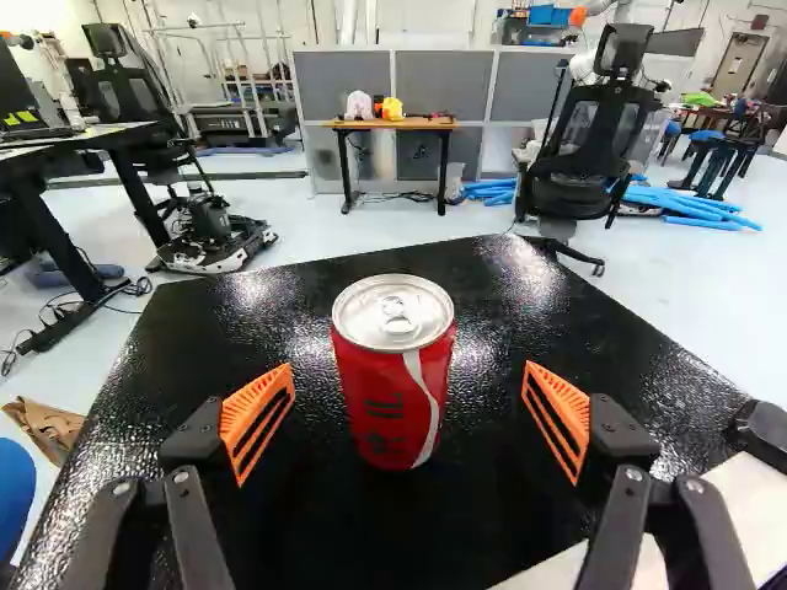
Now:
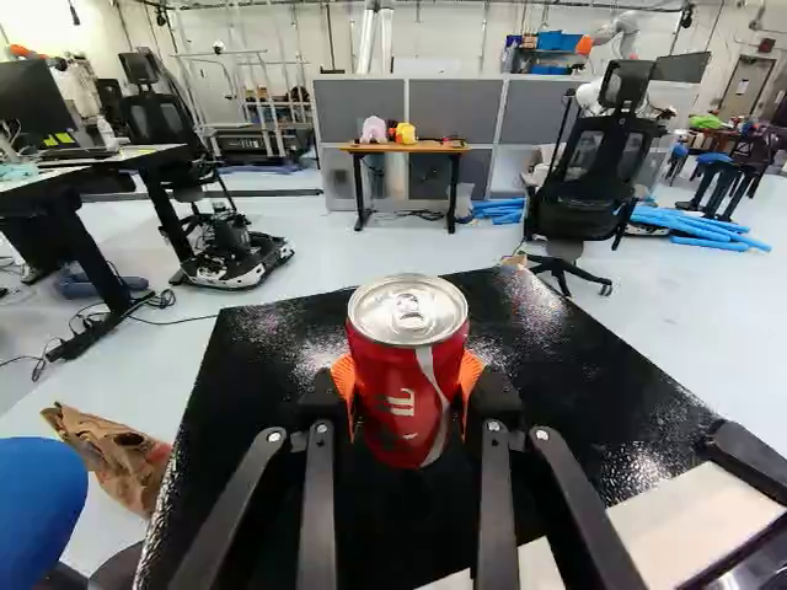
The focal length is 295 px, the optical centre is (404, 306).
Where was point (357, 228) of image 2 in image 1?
[344, 211]
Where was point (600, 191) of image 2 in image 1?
[594, 166]
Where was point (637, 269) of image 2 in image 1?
[629, 249]
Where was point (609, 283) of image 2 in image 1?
[601, 263]
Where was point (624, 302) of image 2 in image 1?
[616, 282]
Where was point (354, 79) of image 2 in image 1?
[337, 50]
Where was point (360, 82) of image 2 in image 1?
[343, 54]
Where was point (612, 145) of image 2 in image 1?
[607, 118]
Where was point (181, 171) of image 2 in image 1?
[153, 152]
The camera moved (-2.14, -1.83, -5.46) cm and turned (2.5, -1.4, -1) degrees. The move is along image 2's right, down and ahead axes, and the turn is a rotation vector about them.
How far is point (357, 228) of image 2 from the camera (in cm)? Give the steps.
Same point in image 1: (344, 211)
Lens distortion: small
Corrected for the turn = (344, 211) rotated by (-2.5, 1.4, 1) degrees = (354, 224)
Shift in y = 224 - 228 = -4 px, too small to triangulate
Depth by eye ≈ 272.0 cm
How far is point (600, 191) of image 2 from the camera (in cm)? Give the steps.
Same point in image 1: (594, 166)
Lens distortion: small
Corrected for the turn = (594, 166) rotated by (-2.5, 1.4, 1) degrees = (603, 183)
Shift in y = 183 - 191 = -8 px, too small to triangulate
Depth by eye ≈ 152.1 cm
